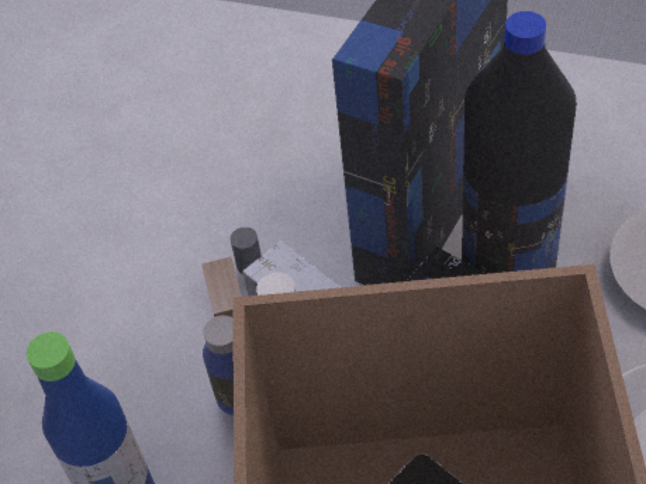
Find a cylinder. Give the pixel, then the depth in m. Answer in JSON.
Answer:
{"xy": [245, 246], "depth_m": 1.076}

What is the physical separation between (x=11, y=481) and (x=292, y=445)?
0.807 feet

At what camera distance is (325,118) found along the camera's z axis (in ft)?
4.045

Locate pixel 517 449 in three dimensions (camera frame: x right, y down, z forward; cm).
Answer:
(16.5, 17.7, 96.6)

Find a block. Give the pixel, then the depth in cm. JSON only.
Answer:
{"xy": [221, 286], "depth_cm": 106.9}

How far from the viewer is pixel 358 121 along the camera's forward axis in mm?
910

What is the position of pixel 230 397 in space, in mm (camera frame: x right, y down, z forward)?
(-81, 135, 989)

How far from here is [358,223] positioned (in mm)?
1016

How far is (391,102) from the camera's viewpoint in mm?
872

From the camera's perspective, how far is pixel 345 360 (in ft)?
2.885

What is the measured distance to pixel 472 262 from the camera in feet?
3.369

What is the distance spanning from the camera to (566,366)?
2.963ft

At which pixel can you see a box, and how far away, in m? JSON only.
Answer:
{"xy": [418, 92], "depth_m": 0.892}

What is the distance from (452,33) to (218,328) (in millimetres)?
308

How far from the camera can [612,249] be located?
1.067m
